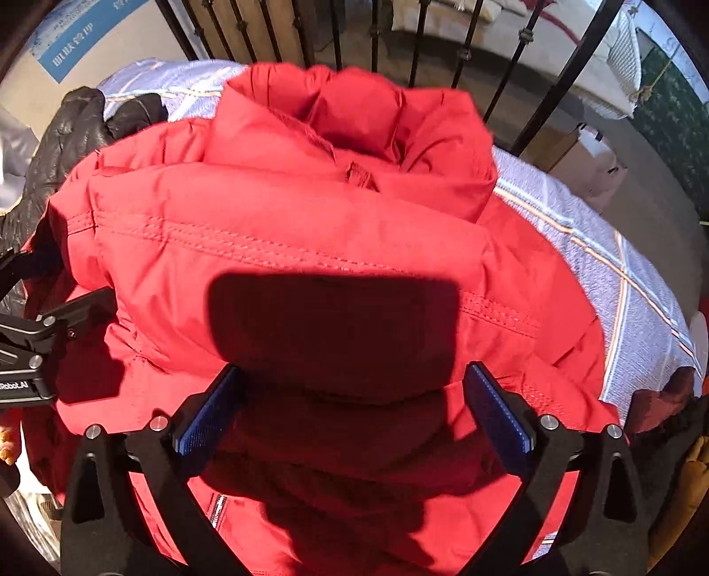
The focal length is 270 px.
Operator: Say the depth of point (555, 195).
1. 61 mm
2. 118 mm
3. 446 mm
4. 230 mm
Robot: 4.
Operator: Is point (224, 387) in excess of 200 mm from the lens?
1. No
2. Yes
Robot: 1.
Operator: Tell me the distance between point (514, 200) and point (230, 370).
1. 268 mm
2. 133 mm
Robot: 1.
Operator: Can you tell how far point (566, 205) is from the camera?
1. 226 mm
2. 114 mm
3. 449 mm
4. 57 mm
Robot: 1.
